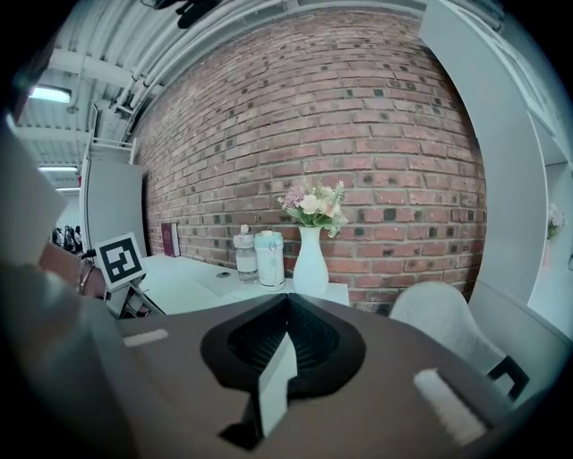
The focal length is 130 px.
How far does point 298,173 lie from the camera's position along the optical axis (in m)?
0.460

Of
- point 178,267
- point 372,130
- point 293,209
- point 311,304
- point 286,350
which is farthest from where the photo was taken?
point 178,267

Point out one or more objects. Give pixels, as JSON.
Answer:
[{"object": "strip light", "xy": [50, 92]}, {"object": "ribbed white ceiling", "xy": [117, 35]}]

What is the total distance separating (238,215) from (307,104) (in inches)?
20.93

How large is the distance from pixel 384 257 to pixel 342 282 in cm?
17.1

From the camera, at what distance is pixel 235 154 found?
0.533m

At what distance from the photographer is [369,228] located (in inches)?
15.99

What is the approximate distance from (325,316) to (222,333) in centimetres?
5.6

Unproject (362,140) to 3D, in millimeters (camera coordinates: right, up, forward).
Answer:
(244, 292, 377)

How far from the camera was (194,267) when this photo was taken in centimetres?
58.8

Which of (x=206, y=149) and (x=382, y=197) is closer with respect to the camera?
(x=382, y=197)

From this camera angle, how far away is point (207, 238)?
63.9 cm

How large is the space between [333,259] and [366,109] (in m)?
0.554

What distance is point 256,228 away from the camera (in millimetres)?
536

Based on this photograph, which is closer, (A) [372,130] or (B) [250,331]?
(B) [250,331]

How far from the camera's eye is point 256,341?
2.69 inches

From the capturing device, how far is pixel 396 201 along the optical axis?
368 millimetres

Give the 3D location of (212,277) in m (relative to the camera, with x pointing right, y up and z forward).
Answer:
(-0.314, -0.205, 0.490)
